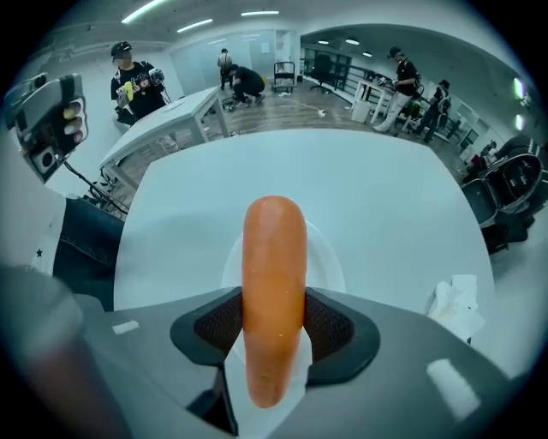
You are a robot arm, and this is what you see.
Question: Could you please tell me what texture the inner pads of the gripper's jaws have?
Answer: A fine textured grid

Question: Which is further off, the spot at (338,218) or the orange sausage @ (274,284)?
Answer: The spot at (338,218)

Question: Given the spot at (194,122) and the spot at (337,228), return the one farther from the camera.
Answer: The spot at (194,122)

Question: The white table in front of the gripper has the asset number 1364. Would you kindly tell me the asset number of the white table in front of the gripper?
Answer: 1364

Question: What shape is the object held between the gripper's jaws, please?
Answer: It is long and roughly cylindrical, with rounded ends.

Question: What distance separates the spot at (182,195) from the camera, in cm?
Answer: About 20.7cm

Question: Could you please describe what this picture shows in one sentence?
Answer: A gripper holds an orange, sausage-like object over a white table with a plate on it, while several people stand or crouch in the room behind.

